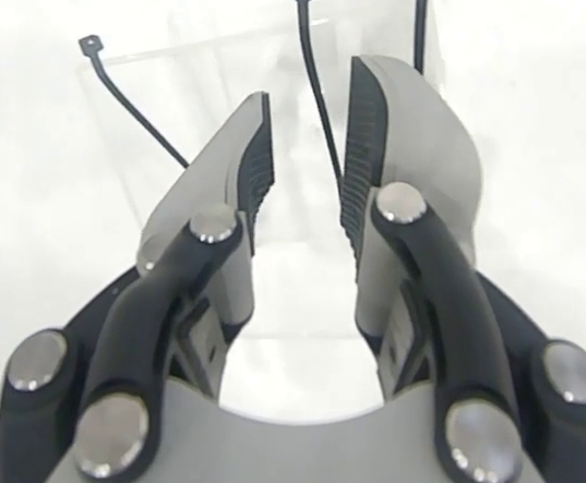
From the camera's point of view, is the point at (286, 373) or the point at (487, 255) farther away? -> point at (286, 373)
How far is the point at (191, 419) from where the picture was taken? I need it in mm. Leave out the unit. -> 71
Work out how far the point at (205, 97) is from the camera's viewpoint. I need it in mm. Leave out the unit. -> 165
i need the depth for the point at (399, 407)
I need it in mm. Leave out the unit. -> 73
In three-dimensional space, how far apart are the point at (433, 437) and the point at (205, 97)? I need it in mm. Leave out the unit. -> 130
